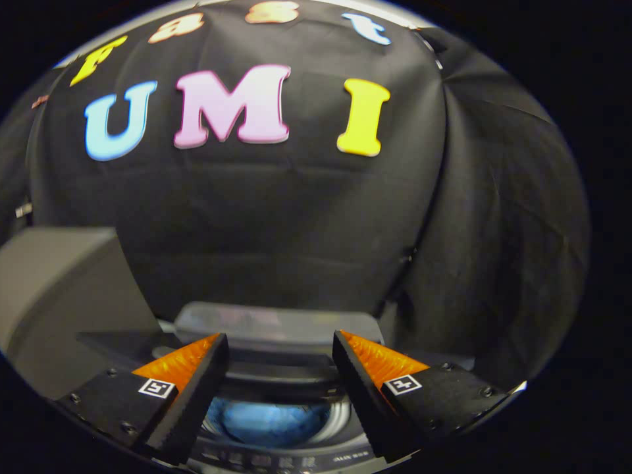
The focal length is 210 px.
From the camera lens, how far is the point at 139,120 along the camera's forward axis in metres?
0.321

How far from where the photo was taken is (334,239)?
1.945ft

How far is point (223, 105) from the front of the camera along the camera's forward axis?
0.372 meters

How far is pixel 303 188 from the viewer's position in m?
0.511

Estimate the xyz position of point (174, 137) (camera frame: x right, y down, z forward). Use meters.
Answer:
(-0.335, -0.290, 0.381)

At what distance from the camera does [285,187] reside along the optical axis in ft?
1.647

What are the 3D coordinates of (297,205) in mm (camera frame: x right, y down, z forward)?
(-46, -92, 528)

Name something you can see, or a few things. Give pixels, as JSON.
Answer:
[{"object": "washing machine", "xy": [276, 454]}, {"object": "raised lid", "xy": [276, 324]}]

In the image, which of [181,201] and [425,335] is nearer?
[181,201]

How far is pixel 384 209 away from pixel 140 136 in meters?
0.718

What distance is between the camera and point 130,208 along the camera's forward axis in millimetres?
430

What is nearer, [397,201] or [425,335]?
[397,201]

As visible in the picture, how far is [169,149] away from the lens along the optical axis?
15.41 inches

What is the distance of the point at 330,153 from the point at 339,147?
1.14 inches

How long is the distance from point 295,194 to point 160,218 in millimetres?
382

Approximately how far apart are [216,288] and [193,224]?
249 mm

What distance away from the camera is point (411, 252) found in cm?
67.1
